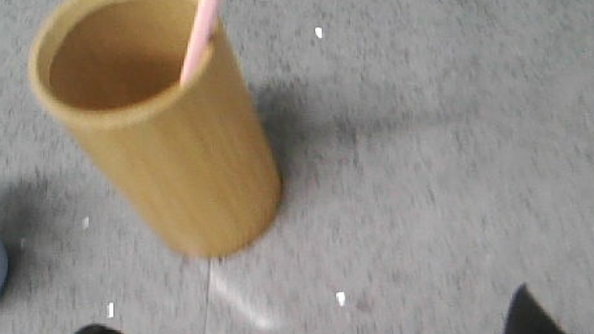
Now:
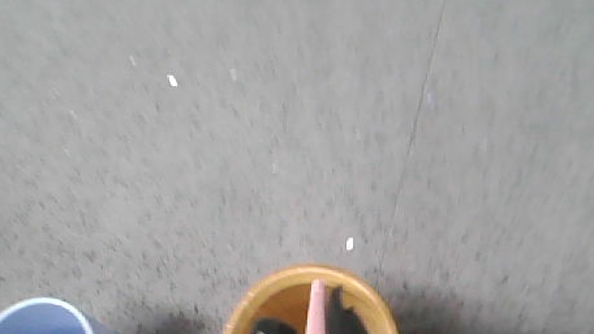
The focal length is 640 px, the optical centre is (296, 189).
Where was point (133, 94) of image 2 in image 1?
out of view
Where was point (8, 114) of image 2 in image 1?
out of view
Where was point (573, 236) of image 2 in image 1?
[394, 2]
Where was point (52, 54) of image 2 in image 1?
out of view
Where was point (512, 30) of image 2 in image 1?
out of view
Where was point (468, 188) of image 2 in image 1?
out of view
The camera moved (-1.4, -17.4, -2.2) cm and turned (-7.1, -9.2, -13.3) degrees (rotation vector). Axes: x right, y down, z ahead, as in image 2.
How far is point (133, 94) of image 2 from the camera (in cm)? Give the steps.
In image 1: out of view, so can't triangulate
Depth ≈ 53.9 cm
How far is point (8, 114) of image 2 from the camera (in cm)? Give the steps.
In image 1: out of view, so can't triangulate
Depth ≈ 56.3 cm
